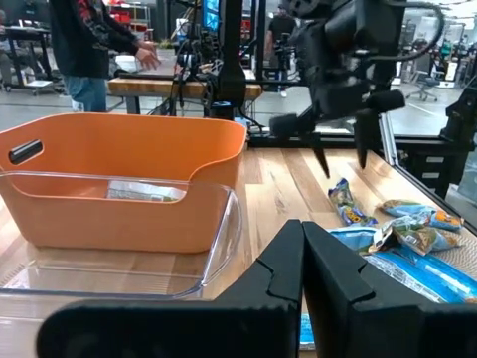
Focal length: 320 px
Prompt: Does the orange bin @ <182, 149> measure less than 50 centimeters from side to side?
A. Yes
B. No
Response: A.

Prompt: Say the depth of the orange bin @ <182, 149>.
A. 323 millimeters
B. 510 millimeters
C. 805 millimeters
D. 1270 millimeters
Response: B.

